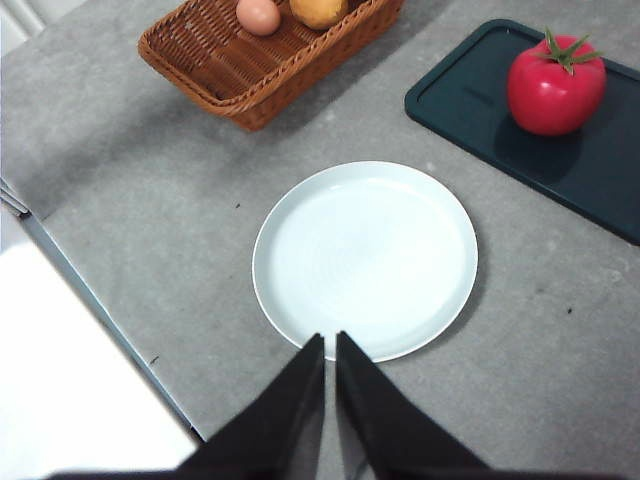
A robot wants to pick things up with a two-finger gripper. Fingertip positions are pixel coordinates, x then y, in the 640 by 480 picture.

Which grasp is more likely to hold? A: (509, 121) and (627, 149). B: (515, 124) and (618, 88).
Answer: B

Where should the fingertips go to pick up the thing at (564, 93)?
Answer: [[498, 80], [611, 97]]

